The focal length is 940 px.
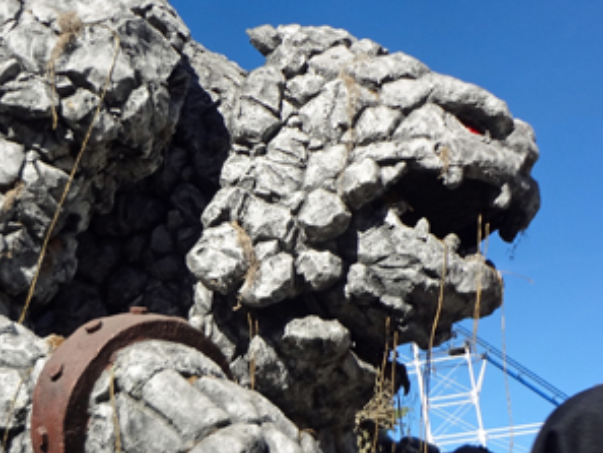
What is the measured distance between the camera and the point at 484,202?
3.51 metres

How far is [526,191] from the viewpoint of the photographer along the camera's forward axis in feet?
11.5

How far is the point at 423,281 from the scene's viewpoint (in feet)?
10.8

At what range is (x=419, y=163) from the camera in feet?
10.9

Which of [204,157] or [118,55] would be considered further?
[204,157]

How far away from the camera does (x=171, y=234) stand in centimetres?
378

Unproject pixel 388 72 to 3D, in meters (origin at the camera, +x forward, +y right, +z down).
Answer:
(3.59, 0.32, -0.58)

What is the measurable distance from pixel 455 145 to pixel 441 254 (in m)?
0.39

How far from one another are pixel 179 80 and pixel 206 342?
3.95 feet

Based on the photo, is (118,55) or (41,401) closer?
(41,401)

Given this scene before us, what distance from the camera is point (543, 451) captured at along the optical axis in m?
1.17

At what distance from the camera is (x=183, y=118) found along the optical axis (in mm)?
3816

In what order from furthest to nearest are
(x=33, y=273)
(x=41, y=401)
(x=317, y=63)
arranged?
(x=317, y=63) → (x=33, y=273) → (x=41, y=401)

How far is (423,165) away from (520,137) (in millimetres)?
470

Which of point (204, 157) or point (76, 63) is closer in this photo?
point (76, 63)

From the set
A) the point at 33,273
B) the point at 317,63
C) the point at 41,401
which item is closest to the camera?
the point at 41,401

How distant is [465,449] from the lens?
4050mm

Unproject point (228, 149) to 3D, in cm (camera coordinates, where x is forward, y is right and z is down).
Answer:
(383, -30, -31)

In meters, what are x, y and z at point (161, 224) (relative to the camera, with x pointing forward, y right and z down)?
(3.81, -0.57, -0.01)

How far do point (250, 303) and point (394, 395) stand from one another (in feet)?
2.67

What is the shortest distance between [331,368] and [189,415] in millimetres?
1234

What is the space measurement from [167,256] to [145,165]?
49cm

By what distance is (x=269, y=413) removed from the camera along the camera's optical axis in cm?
252
